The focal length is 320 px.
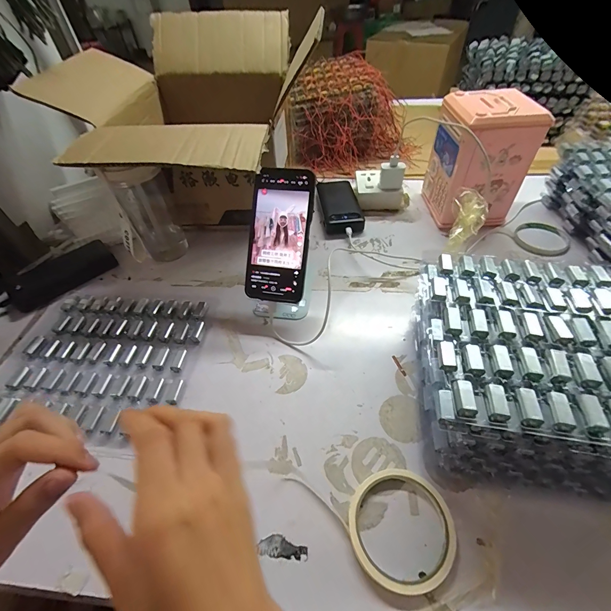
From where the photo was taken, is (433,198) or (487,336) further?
(433,198)

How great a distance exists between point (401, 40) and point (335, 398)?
194.2cm

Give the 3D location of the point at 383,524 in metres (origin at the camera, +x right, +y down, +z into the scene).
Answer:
(0.072, 0.203, 0.293)

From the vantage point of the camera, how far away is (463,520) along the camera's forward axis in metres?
0.291

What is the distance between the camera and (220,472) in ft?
0.591

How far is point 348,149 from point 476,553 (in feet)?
2.358

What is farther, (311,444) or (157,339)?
(157,339)

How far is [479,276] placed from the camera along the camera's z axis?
1.176 feet

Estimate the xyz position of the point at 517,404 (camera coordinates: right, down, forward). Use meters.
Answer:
(0.175, 0.082, 0.260)

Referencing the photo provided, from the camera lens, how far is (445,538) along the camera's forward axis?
28.0 centimetres

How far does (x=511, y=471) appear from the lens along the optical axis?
0.298 m

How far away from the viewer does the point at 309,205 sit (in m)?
0.413

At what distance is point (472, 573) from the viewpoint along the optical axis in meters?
0.266

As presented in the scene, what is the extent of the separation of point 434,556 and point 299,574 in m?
0.118

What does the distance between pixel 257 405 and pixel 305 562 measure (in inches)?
6.13

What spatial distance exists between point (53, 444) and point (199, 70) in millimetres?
706

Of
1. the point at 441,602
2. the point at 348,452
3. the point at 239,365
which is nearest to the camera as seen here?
the point at 441,602

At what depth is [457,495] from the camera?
0.304 m

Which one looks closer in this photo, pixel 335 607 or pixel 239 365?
pixel 335 607

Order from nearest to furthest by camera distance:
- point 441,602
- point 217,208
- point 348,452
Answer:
1. point 441,602
2. point 348,452
3. point 217,208

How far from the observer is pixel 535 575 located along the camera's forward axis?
0.265 m

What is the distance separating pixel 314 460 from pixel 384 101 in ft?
2.371

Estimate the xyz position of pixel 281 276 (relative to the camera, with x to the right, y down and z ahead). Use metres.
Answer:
(-0.033, -0.039, 0.429)
